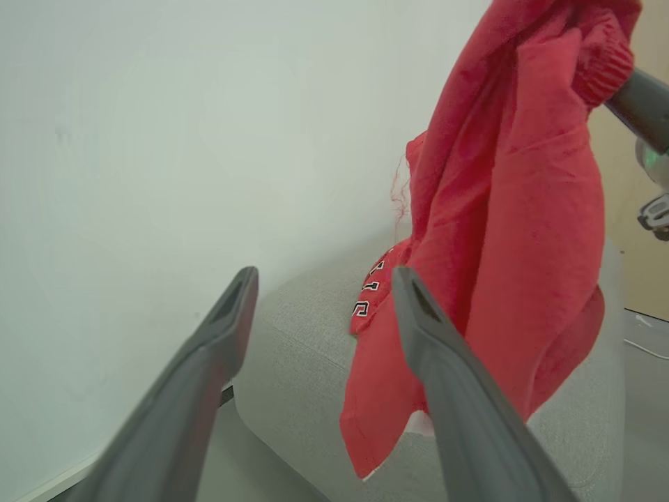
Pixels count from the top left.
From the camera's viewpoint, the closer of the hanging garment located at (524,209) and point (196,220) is the hanging garment located at (524,209).
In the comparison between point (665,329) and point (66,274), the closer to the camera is point (66,274).
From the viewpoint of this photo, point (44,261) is 43 cm away.
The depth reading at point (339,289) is 58 cm.
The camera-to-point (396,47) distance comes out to 88 cm.
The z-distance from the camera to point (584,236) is 15 cm.
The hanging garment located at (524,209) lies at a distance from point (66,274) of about 55 cm.
